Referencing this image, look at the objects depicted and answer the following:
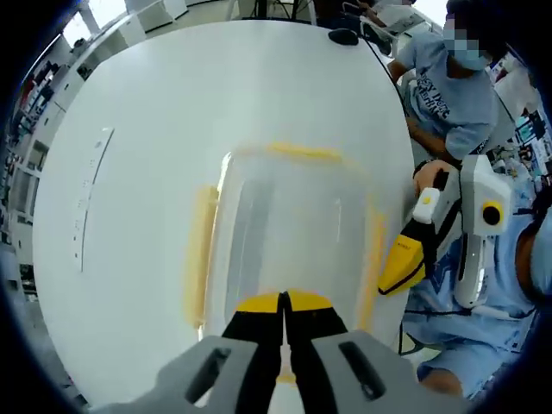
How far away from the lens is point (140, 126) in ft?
0.72

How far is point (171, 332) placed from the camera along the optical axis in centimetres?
16.1

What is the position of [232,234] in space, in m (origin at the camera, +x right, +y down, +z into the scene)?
(-0.052, 0.030, 0.193)

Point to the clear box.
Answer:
(289, 228)

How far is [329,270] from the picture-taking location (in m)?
0.19

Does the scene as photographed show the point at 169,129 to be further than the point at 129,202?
Yes

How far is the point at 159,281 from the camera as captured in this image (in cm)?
17.5

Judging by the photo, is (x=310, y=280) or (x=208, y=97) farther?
(x=208, y=97)

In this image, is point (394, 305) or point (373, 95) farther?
point (373, 95)

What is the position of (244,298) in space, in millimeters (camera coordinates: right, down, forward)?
(-39, 101, 178)

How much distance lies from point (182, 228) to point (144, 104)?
264mm

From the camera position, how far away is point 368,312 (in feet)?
0.58

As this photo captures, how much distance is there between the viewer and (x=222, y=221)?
0.20 m

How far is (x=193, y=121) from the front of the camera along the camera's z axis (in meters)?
0.22

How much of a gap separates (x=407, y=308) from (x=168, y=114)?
20.16 inches

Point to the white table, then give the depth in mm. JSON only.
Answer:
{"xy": [155, 129], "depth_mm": 218}

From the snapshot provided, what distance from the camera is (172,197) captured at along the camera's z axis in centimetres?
19.8

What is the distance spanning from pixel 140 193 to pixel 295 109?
249 millimetres

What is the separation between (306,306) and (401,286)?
74mm
